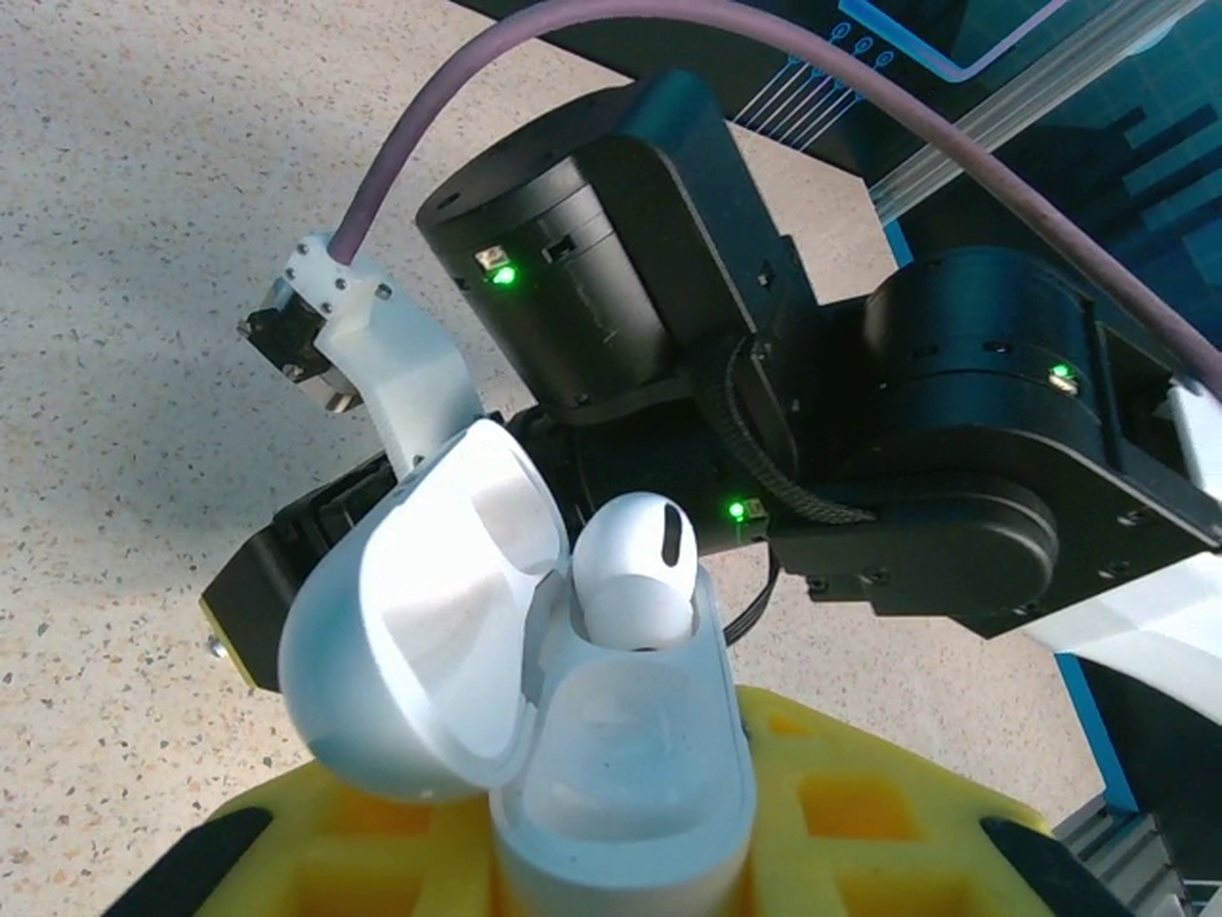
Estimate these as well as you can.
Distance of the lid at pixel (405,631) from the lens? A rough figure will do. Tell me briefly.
I'd say 2in.

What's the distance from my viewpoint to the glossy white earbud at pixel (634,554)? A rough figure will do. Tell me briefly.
3in from the camera.

